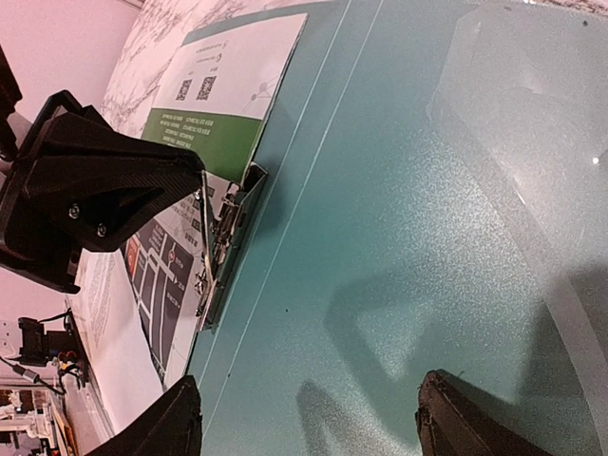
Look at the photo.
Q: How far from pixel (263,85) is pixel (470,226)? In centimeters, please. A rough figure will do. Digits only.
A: 14
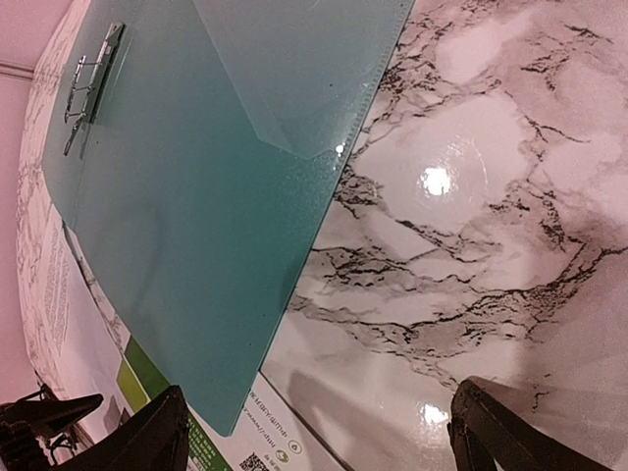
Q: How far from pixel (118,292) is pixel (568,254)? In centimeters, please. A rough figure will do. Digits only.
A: 26
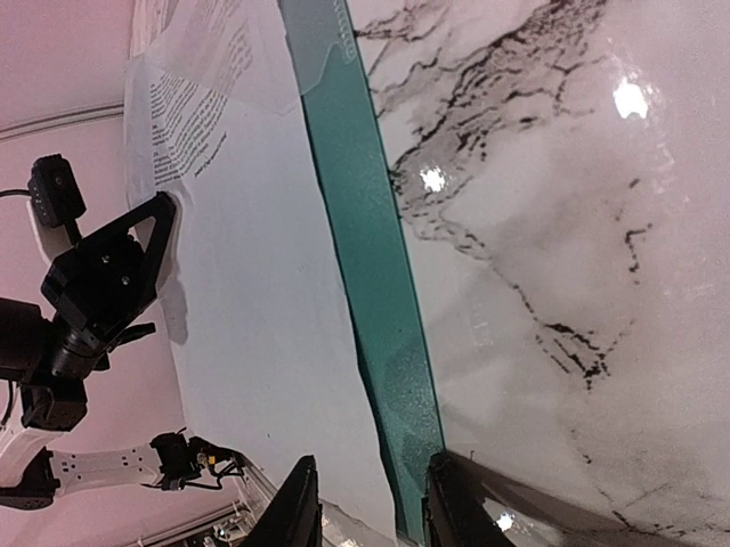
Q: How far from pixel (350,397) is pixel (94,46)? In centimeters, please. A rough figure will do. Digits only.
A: 80
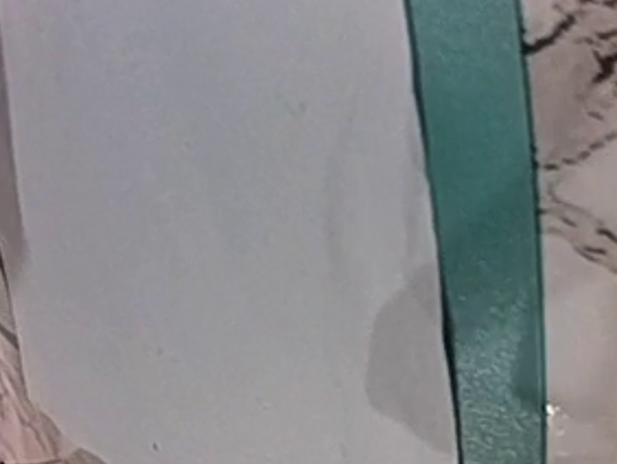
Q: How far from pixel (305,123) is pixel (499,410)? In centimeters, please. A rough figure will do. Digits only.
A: 5
